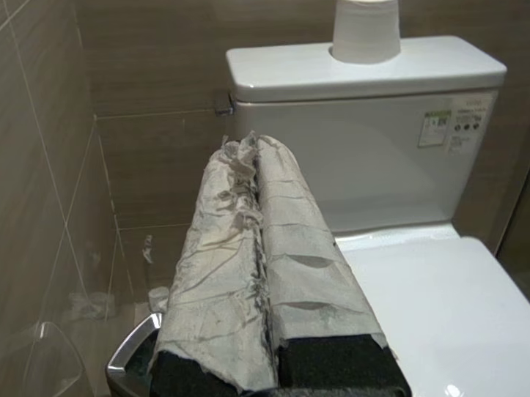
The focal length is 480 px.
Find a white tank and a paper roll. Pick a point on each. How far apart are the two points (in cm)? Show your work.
White tank: at (380, 124), depth ~ 80.4 cm
Paper roll: at (367, 44), depth ~ 80.8 cm
Offset across the image ~ 14.0 cm
Depth offset = 80.8 - 80.4 = 0.4 cm
Total distance = sqrt(offset across the image**2 + depth offset**2) = sqrt(14.0**2 + 0.4**2) = 14.0 cm
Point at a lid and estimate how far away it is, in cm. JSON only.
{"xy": [286, 73], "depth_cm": 78.9}
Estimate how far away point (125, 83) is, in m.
1.091
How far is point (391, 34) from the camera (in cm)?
80.8
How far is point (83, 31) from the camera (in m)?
1.020
